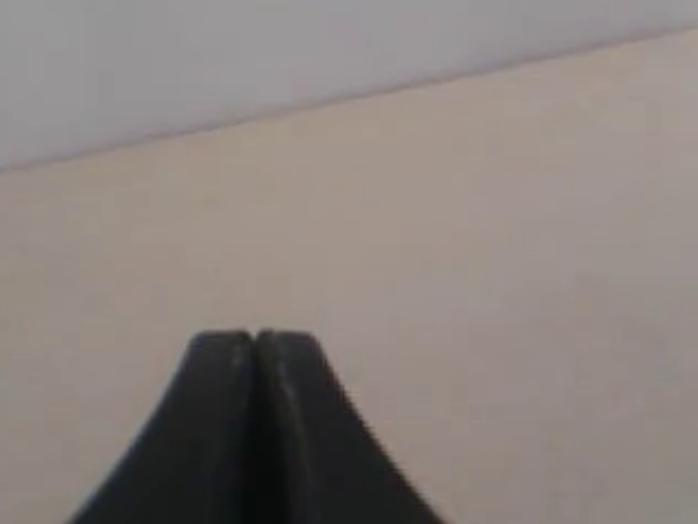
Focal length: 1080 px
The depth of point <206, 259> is 59.9 cm.
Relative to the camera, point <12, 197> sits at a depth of 67.1 cm.
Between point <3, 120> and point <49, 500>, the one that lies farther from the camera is point <3, 120>.
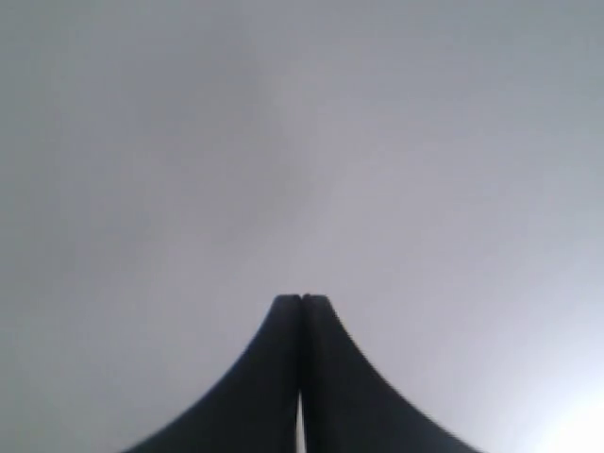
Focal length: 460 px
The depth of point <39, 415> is 60.4 cm.
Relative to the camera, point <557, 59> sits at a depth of 54.3 cm.
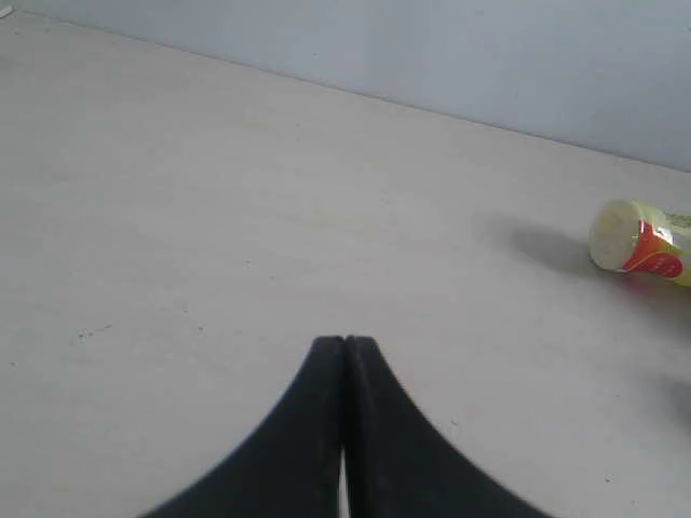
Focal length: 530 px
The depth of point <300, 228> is 42.1 cm.
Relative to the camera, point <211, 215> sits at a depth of 40.8 cm.
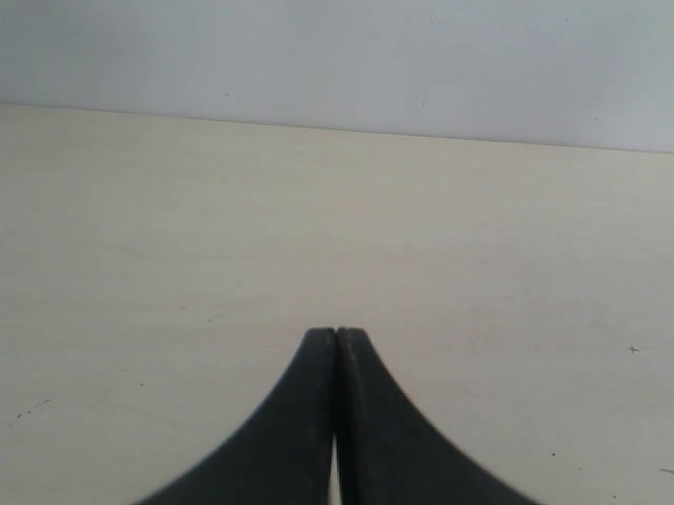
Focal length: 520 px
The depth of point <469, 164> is 64.0 cm.
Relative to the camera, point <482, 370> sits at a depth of 35.9 cm.
